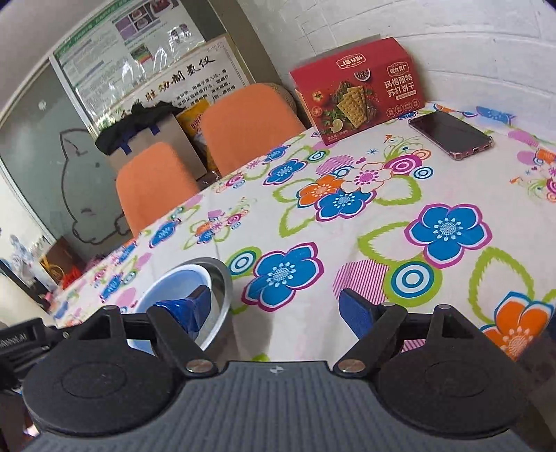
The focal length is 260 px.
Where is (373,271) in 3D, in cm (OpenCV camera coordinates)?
(8.4, 3.9, 21.6)

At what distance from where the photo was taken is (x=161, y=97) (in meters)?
1.192

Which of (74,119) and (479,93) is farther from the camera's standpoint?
(74,119)

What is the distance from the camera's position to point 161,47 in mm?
1042

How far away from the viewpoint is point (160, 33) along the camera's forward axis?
3.260 ft

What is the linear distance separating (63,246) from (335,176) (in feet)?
6.163

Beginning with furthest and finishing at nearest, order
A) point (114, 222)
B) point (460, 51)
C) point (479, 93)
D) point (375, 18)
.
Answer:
point (114, 222) > point (375, 18) > point (479, 93) > point (460, 51)

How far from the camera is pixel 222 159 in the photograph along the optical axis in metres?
0.964

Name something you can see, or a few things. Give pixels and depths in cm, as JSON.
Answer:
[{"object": "blue bowl", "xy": [174, 289], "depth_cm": 27.5}, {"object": "phone", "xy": [452, 134], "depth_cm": 29.4}, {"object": "steel bowl", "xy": [222, 289], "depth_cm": 22.3}, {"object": "red cracker box", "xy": [361, 90], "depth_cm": 40.2}]

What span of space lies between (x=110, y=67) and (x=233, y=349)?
155.7 cm

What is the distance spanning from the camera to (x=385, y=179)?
0.307 m

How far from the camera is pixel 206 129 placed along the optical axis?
36.95 inches

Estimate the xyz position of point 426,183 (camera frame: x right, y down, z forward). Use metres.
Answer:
(0.172, -0.051, 0.264)

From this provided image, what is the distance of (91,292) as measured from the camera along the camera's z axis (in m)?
0.485

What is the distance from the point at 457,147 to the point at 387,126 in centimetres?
17.5

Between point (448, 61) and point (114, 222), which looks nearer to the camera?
point (448, 61)

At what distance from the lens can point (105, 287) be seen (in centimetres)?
46.3

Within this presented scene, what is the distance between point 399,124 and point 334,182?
0.192 meters
